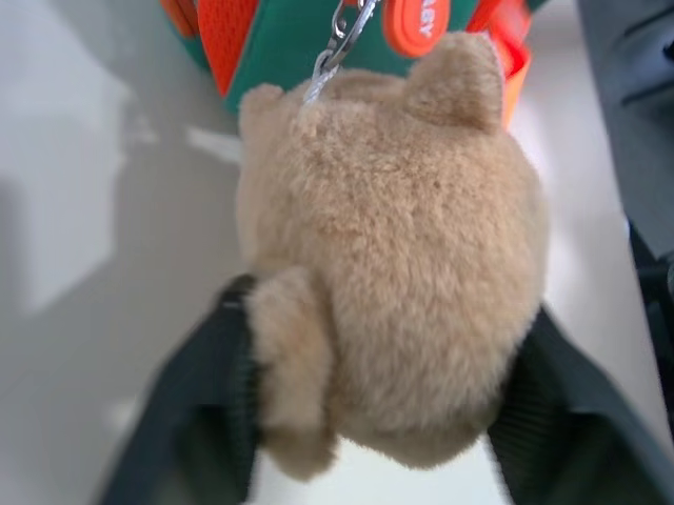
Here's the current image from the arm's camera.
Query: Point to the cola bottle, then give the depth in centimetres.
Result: I can't find the cola bottle in this picture.
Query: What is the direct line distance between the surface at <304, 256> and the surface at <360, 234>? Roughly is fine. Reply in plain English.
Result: The Euclidean distance from the surface at <304, 256> to the surface at <360, 234> measures 1 centimetre.
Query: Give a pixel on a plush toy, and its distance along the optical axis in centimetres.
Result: <391, 263>, 7 centimetres
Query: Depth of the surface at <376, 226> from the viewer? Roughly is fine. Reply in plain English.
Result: Relative to the camera, the surface at <376, 226> sits at a depth of 7 centimetres.
